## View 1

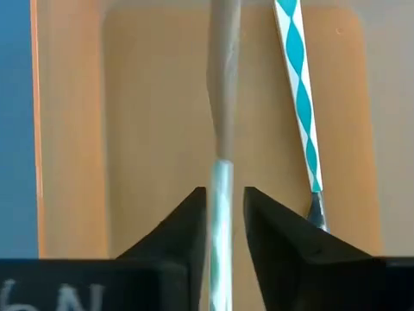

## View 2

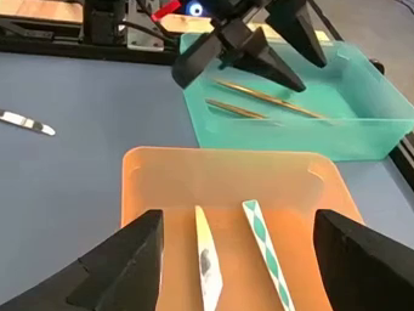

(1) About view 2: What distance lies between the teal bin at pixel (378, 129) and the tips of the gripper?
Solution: Looks like 376 mm.
